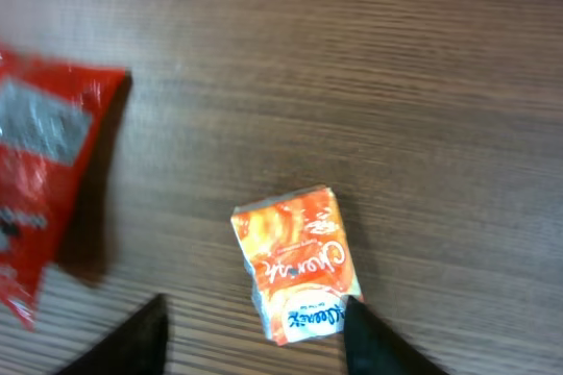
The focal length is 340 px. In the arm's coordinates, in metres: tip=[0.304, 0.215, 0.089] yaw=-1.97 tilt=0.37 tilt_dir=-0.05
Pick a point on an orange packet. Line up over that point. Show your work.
Orange packet: at (287, 225)
Going straight down, the gripper lands at: (272, 252)
Error right in the image: about 0.006 m
Error up in the image: about 0.012 m
Image right, in the arm's axes = (cos(yaw), sin(yaw)) = (cos(-1.97), sin(-1.97)) = (-0.389, -0.921)
Image up, in the arm's axes = (-sin(yaw), cos(yaw)) = (0.921, -0.389)
Move = error right * image right + error up * image up = 0.006 * (-0.389, -0.921) + 0.012 * (0.921, -0.389) = (0.009, -0.010) m
New position = tip + move = (0.304, 0.215) + (0.009, -0.010) = (0.313, 0.205) m
Distance to move = sqrt(0.009^2 + (-0.010)^2) = 0.013 m
Already lined up (within 0.02 m)? 0.013 < 0.02, so yes
